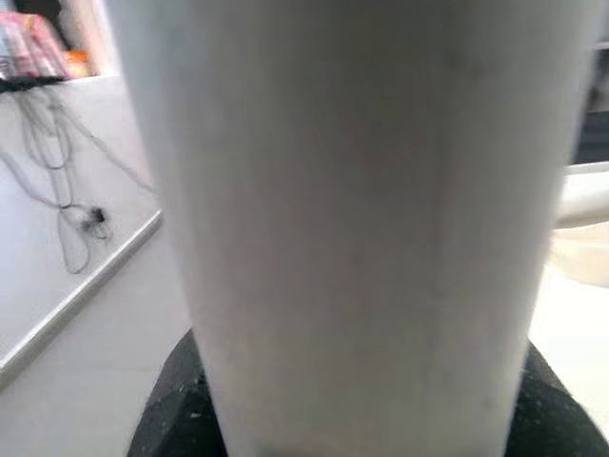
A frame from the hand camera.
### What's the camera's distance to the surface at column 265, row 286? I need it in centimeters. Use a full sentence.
The camera sees the surface at column 265, row 286 at a depth of 6.1 centimeters.

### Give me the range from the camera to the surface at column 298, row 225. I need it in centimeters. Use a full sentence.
The surface at column 298, row 225 has a depth from the camera of 5.8 centimeters.

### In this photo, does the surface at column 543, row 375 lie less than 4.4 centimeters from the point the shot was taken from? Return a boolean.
False

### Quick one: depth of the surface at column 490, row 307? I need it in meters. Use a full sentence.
The distance between the lens and the surface at column 490, row 307 is 0.059 meters.

